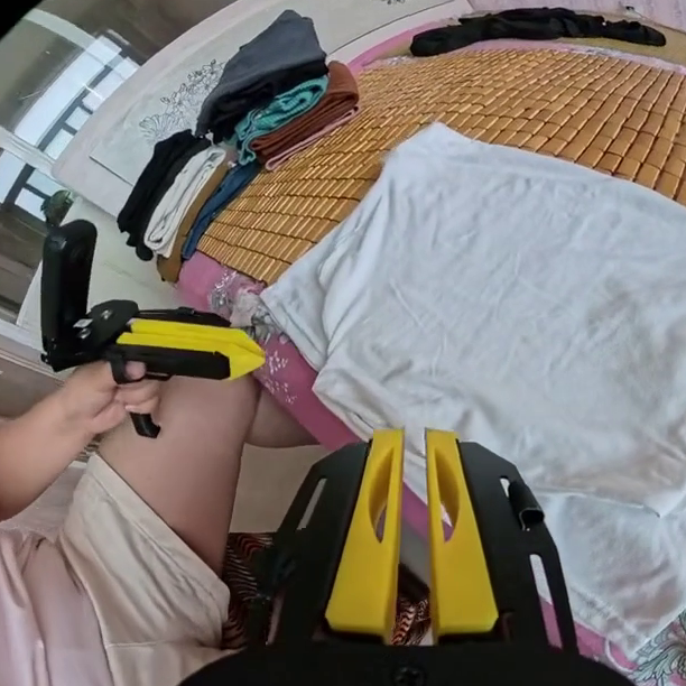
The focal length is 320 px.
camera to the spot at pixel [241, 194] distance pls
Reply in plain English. The spot at pixel [241, 194] has a depth from the camera of 0.678 m.
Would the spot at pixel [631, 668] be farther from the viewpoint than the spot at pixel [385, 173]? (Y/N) N
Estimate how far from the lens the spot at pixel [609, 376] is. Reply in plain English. Looking through the camera, the spot at pixel [609, 376] is about 0.139 m away.
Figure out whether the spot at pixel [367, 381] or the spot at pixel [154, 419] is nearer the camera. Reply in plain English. Checking the spot at pixel [154, 419] against the spot at pixel [367, 381], the one with less depth is the spot at pixel [367, 381].
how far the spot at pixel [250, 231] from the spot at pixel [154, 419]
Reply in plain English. As the crow flies, the spot at pixel [250, 231] to the spot at pixel [154, 419] is 0.328 m.
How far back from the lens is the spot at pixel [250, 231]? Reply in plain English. The distance between the lens and the spot at pixel [250, 231] is 0.512 m.
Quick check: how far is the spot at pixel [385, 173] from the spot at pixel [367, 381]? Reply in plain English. The vector from the spot at pixel [385, 173] to the spot at pixel [367, 381] has a length of 0.246 m.
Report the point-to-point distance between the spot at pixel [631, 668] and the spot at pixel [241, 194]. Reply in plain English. The straight-line distance between the spot at pixel [631, 668] and the spot at pixel [241, 194] is 0.896 m.
